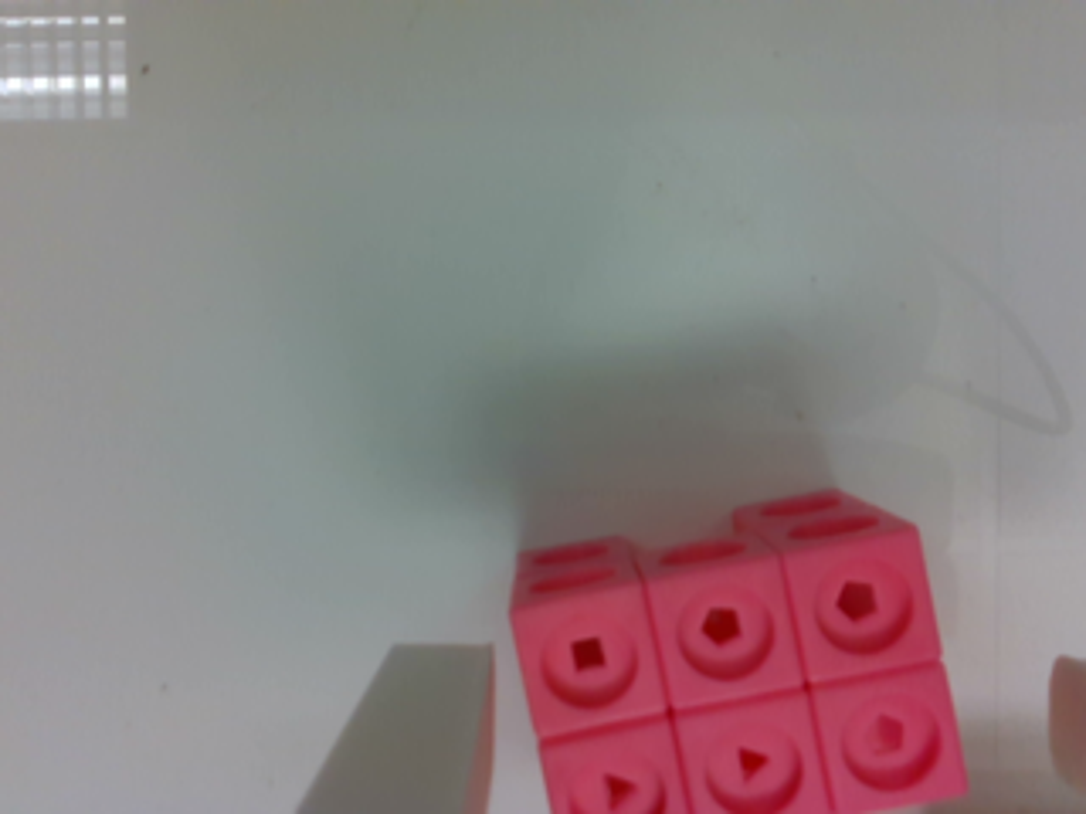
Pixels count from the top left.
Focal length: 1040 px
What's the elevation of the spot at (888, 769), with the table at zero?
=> Its height is 3.6 centimetres.
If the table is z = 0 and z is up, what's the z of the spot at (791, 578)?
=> It's 3.7 centimetres up.
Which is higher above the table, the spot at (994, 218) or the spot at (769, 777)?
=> The spot at (769, 777) is higher.
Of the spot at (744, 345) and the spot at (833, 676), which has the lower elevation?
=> It's the spot at (744, 345).
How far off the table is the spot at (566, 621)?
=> Its height is 3.7 centimetres.
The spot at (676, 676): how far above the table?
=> It's 3.8 centimetres up.
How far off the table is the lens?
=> The camera is at 18.2 centimetres.
